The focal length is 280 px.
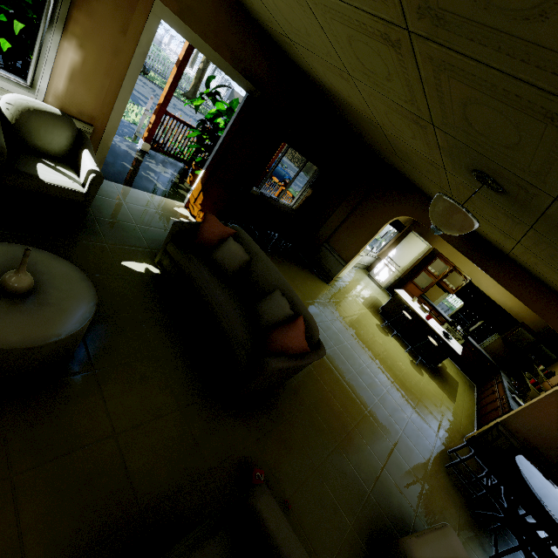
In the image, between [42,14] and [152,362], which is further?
[42,14]

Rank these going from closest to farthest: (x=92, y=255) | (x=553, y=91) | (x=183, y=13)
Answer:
(x=553, y=91)
(x=92, y=255)
(x=183, y=13)

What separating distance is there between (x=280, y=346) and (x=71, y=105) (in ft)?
11.6

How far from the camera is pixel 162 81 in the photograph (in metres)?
17.7

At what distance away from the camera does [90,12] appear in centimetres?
273

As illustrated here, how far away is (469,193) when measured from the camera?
3.19m

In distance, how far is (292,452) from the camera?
2596 millimetres

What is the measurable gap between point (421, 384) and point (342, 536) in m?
4.37

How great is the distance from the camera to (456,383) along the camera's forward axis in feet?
24.6

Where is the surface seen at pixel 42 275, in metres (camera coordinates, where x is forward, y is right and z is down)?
(1.94, -1.64, -0.03)

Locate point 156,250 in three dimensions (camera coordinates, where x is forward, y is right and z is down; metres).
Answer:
(3.57, -1.57, -0.36)

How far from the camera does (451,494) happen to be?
3658mm

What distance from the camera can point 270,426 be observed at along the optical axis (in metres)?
2.66

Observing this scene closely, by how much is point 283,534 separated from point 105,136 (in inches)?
173

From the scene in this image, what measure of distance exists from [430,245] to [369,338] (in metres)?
5.62

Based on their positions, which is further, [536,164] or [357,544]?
[357,544]

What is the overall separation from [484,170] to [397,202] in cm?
390

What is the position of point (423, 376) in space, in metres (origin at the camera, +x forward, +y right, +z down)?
(6.30, 3.26, 2.20)

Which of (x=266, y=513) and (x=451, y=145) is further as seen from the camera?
(x=451, y=145)

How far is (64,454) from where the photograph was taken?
63.4 inches

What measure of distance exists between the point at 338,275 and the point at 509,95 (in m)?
6.29

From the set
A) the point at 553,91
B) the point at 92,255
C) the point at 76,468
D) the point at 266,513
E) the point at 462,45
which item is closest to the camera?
the point at 553,91

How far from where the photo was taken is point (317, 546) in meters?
2.12
